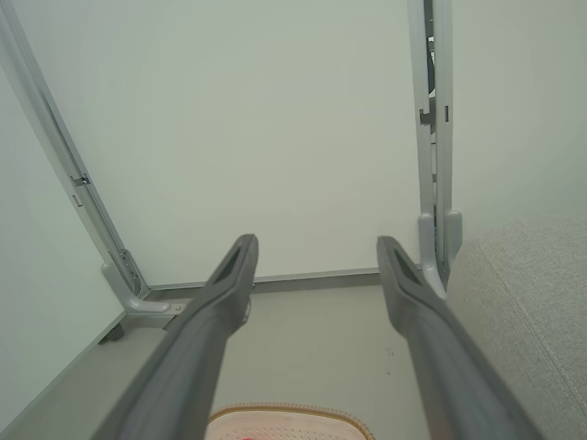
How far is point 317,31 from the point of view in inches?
25.71

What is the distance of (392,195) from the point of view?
77.4cm

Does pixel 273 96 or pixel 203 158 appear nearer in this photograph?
pixel 273 96

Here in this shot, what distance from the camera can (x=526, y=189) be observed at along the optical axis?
2.281 feet

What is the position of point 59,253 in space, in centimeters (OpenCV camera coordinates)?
(-60.6, 8.6, 79.0)

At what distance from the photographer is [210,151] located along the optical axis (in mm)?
820

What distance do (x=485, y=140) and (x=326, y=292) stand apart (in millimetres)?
598

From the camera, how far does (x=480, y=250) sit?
0.445 metres

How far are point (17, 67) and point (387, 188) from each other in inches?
38.12

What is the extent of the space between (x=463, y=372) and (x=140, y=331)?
1.119m

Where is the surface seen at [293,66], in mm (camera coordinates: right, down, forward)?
(0, -356, 692)

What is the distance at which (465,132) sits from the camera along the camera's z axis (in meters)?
0.675

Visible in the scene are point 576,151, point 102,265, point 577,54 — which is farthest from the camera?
point 102,265

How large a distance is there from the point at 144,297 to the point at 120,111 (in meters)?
0.621

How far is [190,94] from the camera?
76.3 cm

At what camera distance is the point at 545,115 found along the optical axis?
2.045ft

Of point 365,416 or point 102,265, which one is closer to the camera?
point 365,416

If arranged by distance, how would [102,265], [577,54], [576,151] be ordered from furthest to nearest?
[102,265] → [576,151] → [577,54]

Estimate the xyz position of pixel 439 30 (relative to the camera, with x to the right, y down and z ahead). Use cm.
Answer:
(30.7, -39.9, 60.9)

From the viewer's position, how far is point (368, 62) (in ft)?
2.165

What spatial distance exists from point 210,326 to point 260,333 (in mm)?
826

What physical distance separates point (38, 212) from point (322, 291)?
0.785 meters

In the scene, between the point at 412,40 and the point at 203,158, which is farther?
the point at 203,158
